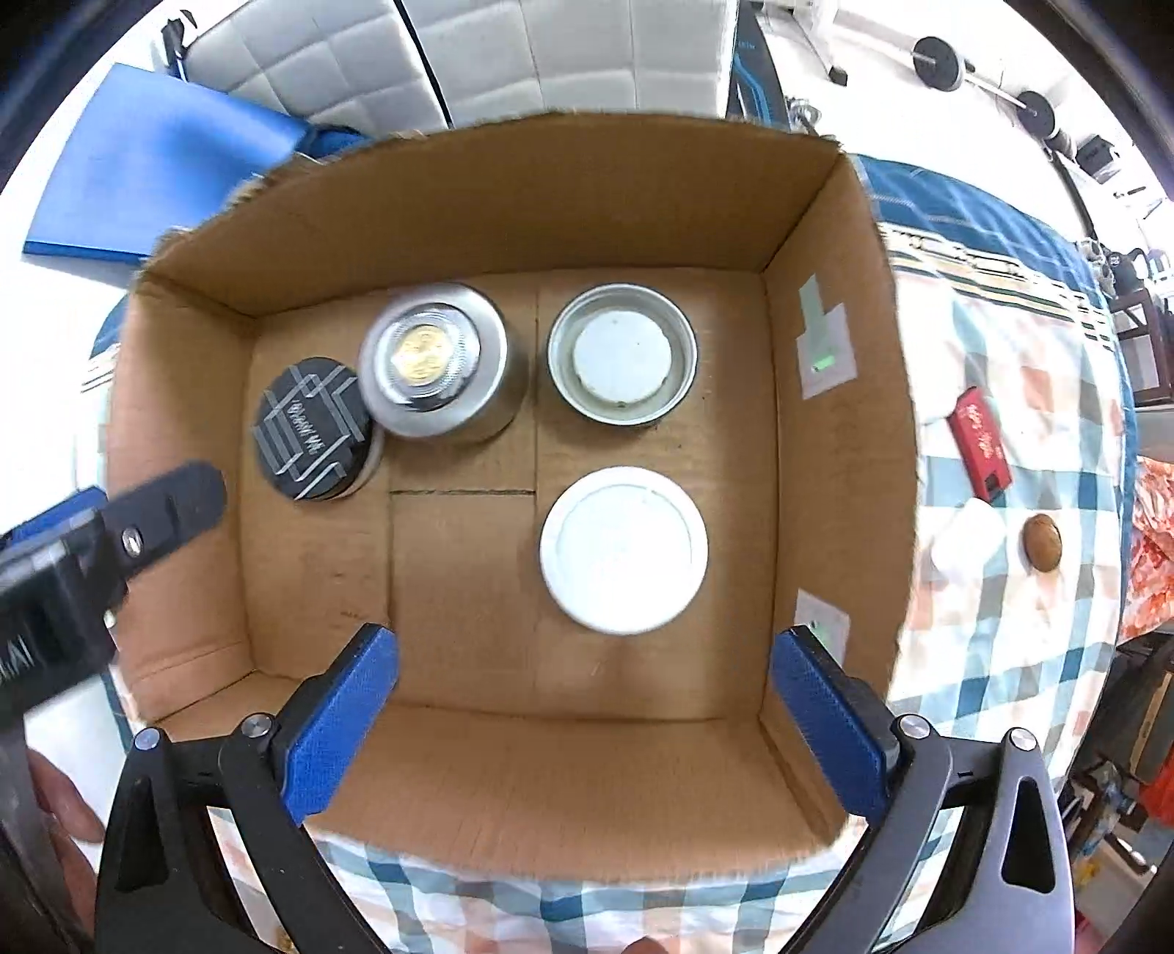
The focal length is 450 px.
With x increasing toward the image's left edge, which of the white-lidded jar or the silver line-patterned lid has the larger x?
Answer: the silver line-patterned lid
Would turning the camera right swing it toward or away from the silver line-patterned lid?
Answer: away from
